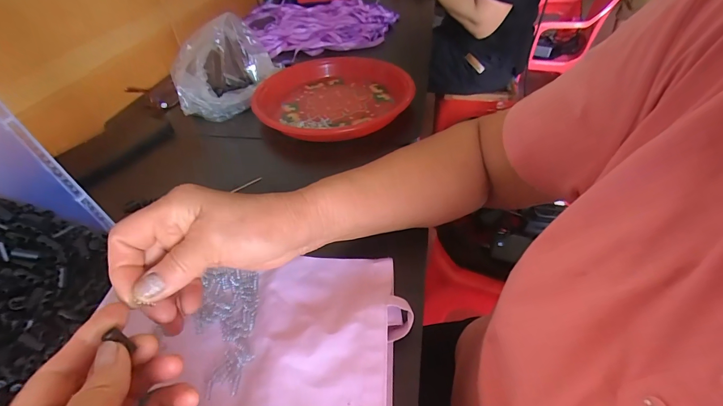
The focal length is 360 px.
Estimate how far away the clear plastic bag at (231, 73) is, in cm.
54.7
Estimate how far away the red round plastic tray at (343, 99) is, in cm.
54.1
